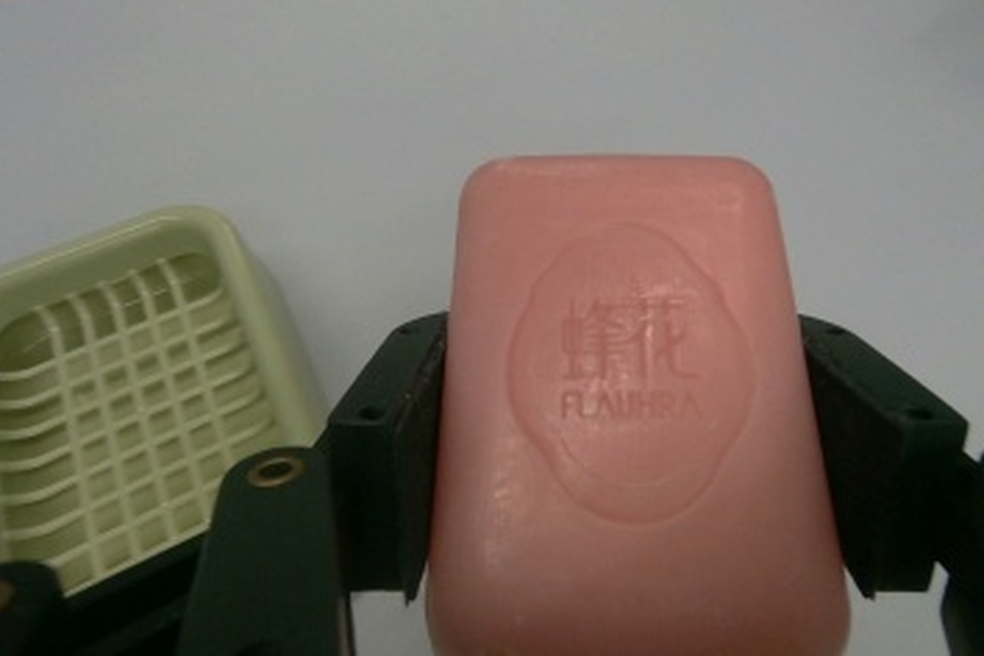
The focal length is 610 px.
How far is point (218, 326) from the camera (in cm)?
18.0
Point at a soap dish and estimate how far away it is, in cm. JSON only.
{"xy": [134, 376], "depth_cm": 17.2}
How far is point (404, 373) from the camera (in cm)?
7.5
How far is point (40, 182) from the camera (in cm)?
22.9
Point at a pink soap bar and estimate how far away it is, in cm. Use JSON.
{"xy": [635, 537], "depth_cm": 6.7}
